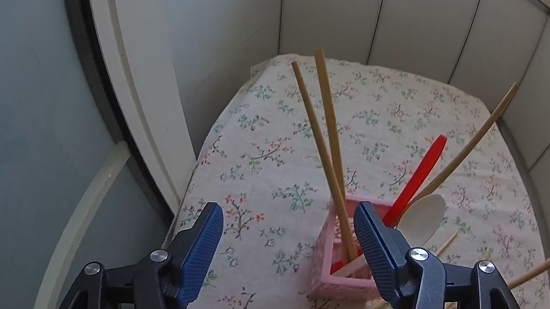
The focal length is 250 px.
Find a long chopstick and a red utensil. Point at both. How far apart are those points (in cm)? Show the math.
Long chopstick: pixel (320, 61), depth ≈ 16.9 cm
Red utensil: pixel (399, 207), depth ≈ 19.0 cm
Gap across the image ≈ 13.2 cm
Depth gap = 19.0 - 16.9 = 2.1 cm
Straight-line distance = sqrt(gap across the image^2 + depth gap^2) = sqrt(13.2^2 + 2.1^2) = 13.4 cm
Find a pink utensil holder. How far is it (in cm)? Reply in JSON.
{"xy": [322, 281], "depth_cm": 15.0}
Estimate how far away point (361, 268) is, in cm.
19.0
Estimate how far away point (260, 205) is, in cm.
29.6
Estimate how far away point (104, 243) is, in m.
0.161
